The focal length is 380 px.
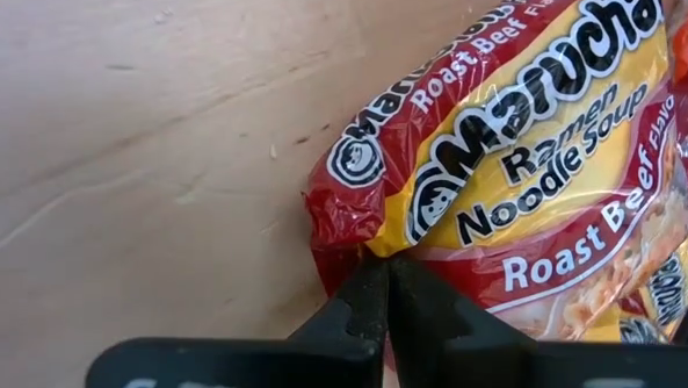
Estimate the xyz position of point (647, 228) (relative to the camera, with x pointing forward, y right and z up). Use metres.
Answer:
(0.118, 0.097, -0.011)

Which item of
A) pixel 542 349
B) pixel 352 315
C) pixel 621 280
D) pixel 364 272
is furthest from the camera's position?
pixel 621 280

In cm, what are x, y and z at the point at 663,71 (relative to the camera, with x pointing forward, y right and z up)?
(11.1, 9.6, 3.7)

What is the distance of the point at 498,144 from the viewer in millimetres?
90

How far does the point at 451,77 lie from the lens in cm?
8.8

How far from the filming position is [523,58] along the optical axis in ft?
0.30

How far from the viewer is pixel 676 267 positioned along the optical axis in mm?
144

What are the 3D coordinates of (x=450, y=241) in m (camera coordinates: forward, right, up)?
(0.095, 0.027, -0.012)

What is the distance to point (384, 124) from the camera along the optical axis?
8.6cm

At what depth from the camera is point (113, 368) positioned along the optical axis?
0.04 metres

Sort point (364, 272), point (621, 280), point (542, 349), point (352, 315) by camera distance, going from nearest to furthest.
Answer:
point (542, 349) < point (352, 315) < point (364, 272) < point (621, 280)

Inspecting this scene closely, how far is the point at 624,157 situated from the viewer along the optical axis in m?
0.11

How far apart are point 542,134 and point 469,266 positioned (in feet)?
0.12

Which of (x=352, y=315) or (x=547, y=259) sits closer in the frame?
(x=352, y=315)

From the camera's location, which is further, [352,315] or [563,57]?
[563,57]

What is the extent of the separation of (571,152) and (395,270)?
0.193ft

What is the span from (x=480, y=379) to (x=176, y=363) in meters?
0.03

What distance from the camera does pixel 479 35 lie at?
9.4 cm

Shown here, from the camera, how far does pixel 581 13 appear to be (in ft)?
0.31

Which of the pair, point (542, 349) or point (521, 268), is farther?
point (521, 268)

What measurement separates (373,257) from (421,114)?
3.6 cm

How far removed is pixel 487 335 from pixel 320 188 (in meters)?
0.04

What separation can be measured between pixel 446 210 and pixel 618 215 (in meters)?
0.06
